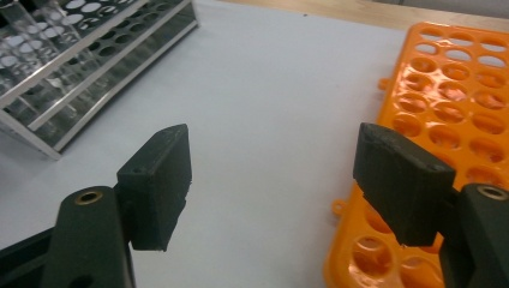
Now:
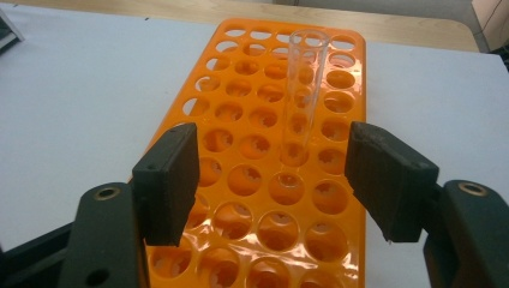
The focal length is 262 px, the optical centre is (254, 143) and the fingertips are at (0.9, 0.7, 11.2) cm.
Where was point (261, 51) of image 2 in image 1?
[463, 57]
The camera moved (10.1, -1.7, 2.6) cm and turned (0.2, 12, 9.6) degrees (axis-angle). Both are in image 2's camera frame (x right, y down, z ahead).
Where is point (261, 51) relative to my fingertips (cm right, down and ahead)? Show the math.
Match in image 1: (463, 57)
Lens distortion: small
Without the rotation = (463, 57) rotated by (-0.2, -12, -9.6) degrees = (371, 43)
Parallax in x = 371 - 261 = 110 px
Pixels from centre = 371 - 254 = 117 px
Depth = (focal length · move right - pixels from centre · move ahead) / parallax = (262 · 10.1 - 117 · 2.6) / 110 = (2646.2 - 304.2) / 110 = 2342 / 110 = 21.3 cm
Right of the camera = (x - centre x) · depth / focal length = (261 - 254) · 21.3 / 262 = 0.6 cm
Down from the camera = (y - centre y) · depth / focal length = (51 - 143) · 21.3 / 262 = -7.5 cm
From the fingertips = (right, down, depth) - fingertips = (0.6, -7.5, 21.3) - (0.9, 0.7, 11.2) = (-0.3, -8.2, 10.1) cm
Between the fingers? no
